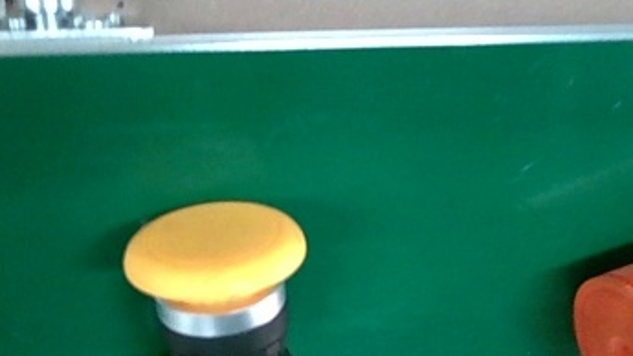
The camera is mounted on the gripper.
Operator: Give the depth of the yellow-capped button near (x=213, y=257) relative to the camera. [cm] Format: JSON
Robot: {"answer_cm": 15.2}
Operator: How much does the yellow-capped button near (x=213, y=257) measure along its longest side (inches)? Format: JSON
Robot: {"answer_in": 1.5}
